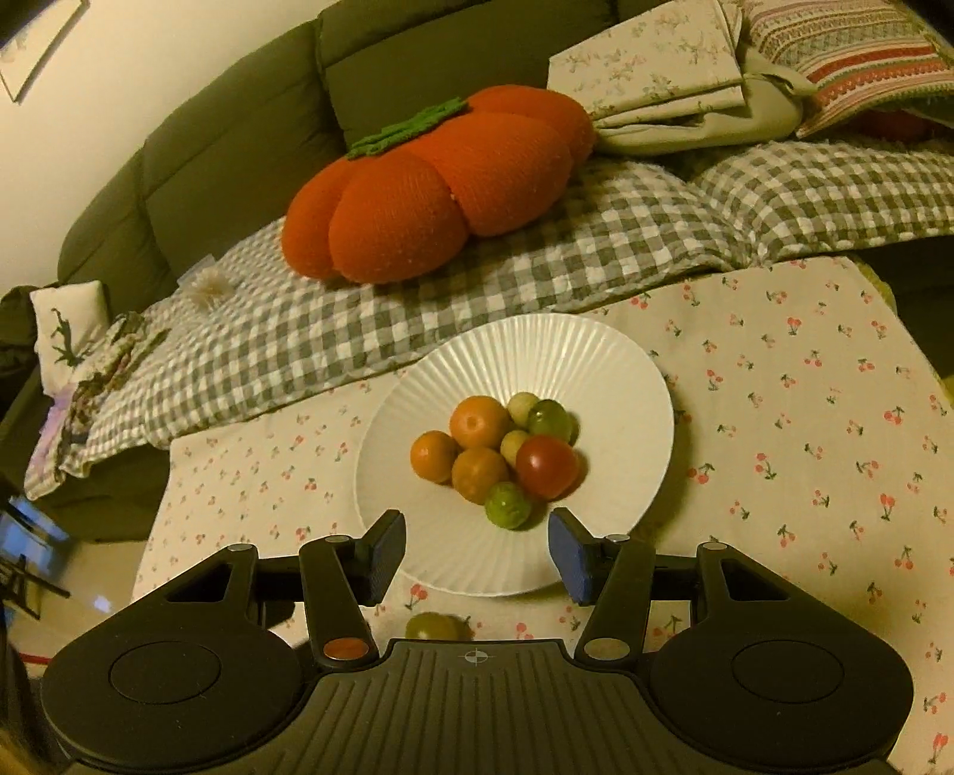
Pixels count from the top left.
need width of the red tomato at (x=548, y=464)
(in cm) 3.8 cm
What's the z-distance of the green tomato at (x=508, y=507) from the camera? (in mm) 247 mm
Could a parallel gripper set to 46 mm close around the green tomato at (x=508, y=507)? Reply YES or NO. YES
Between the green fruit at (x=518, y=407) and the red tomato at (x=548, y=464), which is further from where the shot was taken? The green fruit
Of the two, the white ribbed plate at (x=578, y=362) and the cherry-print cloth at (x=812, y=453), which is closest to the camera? The cherry-print cloth
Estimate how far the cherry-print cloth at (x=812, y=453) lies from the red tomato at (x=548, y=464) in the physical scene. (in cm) 17.5 cm
